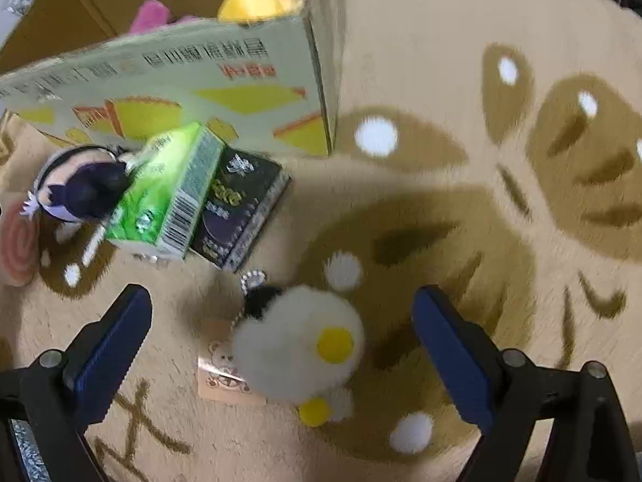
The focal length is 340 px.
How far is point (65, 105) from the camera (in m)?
0.18
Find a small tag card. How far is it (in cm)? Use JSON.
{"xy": [223, 375], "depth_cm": 17.1}
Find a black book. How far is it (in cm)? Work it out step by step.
Location: (240, 209)
Edge pixels: (205, 258), (262, 156)
Span in the image = sqrt((262 - 205)^2 + (258 - 156)^2) = 117 px
Real span: about 6.3 cm
Depth = focal length * real span / span in the image = 340 * 6.3 / 117 = 18.3 cm
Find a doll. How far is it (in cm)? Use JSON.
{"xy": [81, 183], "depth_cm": 16.1}
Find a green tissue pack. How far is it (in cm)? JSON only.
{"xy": [164, 198], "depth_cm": 16.5}
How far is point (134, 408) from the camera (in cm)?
17.2
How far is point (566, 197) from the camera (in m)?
0.16
